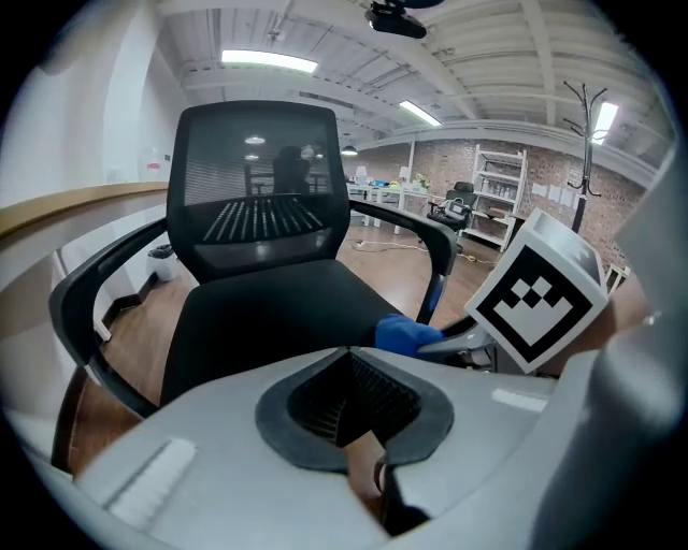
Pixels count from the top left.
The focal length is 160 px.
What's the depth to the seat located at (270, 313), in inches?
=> 13.1 inches
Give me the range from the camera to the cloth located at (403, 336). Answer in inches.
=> 8.0 inches
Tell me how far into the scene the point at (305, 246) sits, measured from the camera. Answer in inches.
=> 19.5 inches
